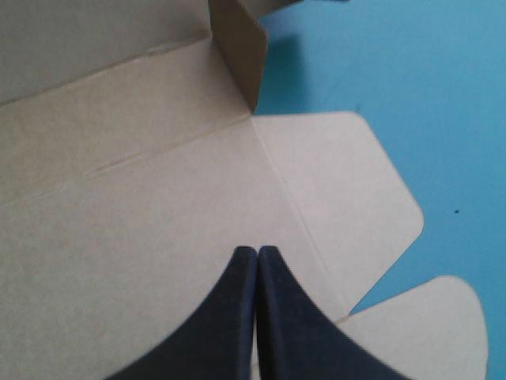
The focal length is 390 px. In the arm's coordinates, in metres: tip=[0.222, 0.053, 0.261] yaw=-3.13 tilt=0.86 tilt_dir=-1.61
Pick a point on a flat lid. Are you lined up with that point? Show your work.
Flat lid: pixel (134, 207)
Spot straight below the gripper: (235, 337)
Offset right in the image ≈ -0.088 m
Offset up in the image ≈ 0.096 m
Image right, in the arm's axes = (cos(yaw), sin(yaw)) = (cos(-3.13), sin(-3.13)) = (-1.000, -0.012)
Image up, in the arm's axes = (-sin(yaw), cos(yaw)) = (0.012, -1.000)
Move = offset right · image right + offset up · image up = -0.088 · (-1.000, -0.012) + 0.096 · (0.012, -1.000) = (0.089, -0.095) m
New position = tip + move = (0.222, 0.053) + (0.089, -0.095) = (0.311, -0.042) m
Distance to move = √(0.089² + (-0.095)²) = 0.130 m
Lined up (within 0.02 m)? 0.130 ≥ 0.02, so no
